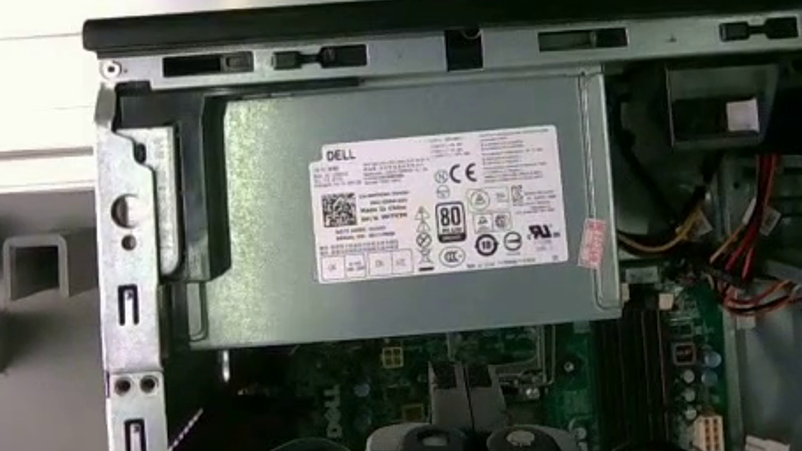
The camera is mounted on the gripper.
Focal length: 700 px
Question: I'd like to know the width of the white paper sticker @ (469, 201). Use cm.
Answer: 4.2 cm.

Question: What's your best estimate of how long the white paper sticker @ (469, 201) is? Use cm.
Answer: 7.7 cm.

